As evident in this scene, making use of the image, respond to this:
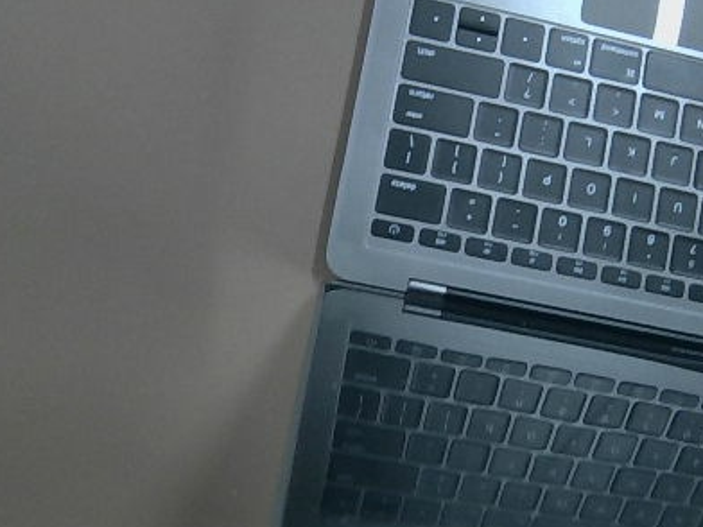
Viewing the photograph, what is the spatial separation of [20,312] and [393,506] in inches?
8.89

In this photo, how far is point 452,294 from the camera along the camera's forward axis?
328mm

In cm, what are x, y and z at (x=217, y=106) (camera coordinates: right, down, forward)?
(-5.2, -6.2, 34.0)

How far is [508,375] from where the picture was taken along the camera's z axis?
242mm

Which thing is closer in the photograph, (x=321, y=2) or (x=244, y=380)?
(x=244, y=380)

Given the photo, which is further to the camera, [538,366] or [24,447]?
[24,447]

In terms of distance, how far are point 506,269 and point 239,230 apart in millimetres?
107

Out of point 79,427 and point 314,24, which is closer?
point 79,427

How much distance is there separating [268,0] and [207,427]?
0.172 metres

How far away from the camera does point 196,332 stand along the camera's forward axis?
1.077ft

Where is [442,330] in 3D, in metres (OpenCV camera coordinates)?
(0.031, 0.023, 0.284)

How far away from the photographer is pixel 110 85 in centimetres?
33.9

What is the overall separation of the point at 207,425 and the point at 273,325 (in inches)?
1.79

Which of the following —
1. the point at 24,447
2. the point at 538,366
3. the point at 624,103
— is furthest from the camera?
the point at 624,103

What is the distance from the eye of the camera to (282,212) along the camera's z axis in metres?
0.336

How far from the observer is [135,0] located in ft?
1.129

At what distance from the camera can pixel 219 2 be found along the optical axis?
34.6cm

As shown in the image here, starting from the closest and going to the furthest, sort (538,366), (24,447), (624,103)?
(538,366) < (24,447) < (624,103)

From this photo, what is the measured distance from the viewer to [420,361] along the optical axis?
24.0 cm

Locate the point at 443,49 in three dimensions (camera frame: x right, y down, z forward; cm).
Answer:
(3.8, -8.7, 34.0)

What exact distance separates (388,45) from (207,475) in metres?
0.183

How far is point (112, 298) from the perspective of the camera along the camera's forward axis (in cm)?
32.8

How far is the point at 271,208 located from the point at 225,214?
0.71 inches
